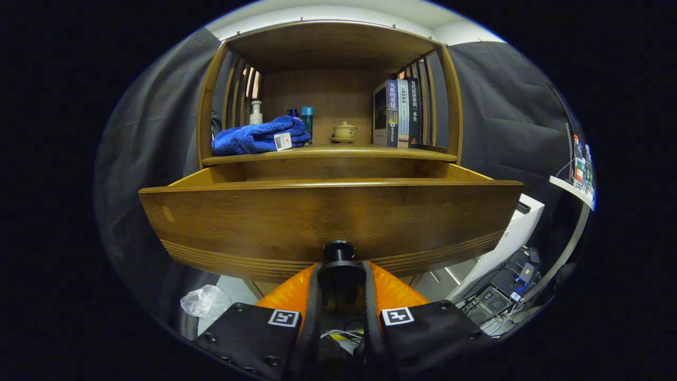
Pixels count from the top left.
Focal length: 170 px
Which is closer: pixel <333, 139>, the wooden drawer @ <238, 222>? the wooden drawer @ <238, 222>
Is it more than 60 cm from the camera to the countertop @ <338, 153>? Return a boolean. false
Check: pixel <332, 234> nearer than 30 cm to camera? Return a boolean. true
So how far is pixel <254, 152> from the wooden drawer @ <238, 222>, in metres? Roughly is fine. 0.20 m
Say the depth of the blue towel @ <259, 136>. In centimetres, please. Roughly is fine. 28 cm
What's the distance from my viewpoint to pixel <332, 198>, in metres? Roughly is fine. 0.13 m
